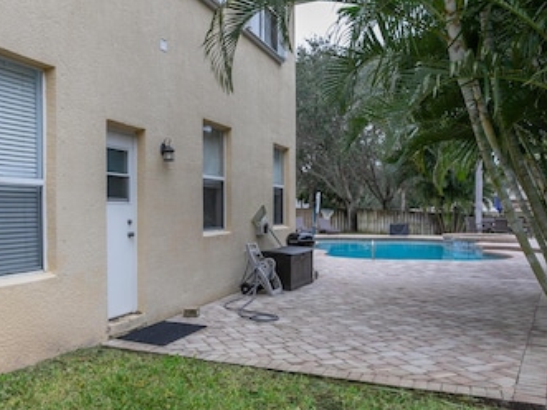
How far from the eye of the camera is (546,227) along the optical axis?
605 cm

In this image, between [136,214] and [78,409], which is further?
[136,214]

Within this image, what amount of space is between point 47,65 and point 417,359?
447cm

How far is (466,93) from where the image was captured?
568cm

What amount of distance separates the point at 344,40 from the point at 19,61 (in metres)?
3.11

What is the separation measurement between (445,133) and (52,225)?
16.4ft

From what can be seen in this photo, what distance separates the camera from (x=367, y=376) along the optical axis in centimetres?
459

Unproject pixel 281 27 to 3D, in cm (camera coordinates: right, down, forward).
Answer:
(6, -188, 578)

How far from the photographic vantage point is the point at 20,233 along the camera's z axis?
184 inches

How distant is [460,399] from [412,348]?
147 cm

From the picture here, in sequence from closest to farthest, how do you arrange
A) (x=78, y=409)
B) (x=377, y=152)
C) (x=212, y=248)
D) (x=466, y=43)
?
(x=78, y=409), (x=466, y=43), (x=212, y=248), (x=377, y=152)

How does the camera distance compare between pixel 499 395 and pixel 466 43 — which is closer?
pixel 499 395

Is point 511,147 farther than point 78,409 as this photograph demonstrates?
Yes

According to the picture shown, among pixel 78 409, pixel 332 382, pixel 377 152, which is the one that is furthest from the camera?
pixel 377 152

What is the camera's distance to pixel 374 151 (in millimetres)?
30614

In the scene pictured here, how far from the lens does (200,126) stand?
772 centimetres

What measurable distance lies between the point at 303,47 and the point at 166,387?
29685 mm

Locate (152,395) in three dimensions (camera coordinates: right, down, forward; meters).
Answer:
(-0.93, 1.47, 3.93)

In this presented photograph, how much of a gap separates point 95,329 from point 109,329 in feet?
0.90

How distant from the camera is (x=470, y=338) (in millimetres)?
6075

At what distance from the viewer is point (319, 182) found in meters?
33.9

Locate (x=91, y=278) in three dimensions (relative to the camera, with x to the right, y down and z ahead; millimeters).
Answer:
(-1915, 775, 5349)

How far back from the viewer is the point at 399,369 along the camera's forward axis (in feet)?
15.9
